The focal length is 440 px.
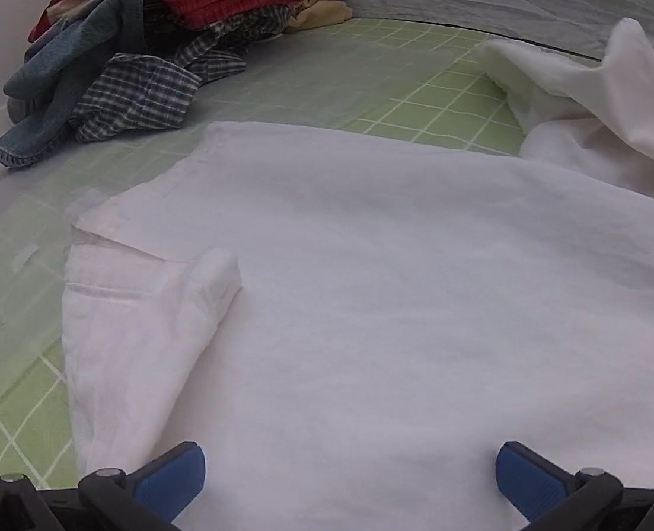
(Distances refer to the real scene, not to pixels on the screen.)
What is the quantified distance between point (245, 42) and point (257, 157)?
1.056 feet

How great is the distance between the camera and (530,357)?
167 millimetres

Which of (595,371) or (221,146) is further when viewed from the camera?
(221,146)

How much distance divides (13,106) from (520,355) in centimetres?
60.5

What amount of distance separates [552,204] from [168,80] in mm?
337

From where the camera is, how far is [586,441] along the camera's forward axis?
136 mm

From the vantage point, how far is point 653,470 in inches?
4.76

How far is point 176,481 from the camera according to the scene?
4.39 inches

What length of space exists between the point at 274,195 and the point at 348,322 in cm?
11.6

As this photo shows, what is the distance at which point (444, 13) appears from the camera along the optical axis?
0.535 meters

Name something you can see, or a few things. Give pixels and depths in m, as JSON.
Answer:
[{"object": "white trousers", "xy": [410, 296], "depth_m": 0.202}]

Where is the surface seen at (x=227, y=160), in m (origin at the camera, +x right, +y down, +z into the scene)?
(-0.073, -0.079, 0.317)

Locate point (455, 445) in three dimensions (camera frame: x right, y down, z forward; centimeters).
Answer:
(4.7, 6.5, 14.6)

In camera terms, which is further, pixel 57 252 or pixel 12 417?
pixel 57 252

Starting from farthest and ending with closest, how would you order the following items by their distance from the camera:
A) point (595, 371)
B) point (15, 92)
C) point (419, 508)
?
point (15, 92) → point (595, 371) → point (419, 508)

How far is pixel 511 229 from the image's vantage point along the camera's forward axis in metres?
0.213

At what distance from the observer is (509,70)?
0.995ft

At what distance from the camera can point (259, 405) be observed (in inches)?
6.71
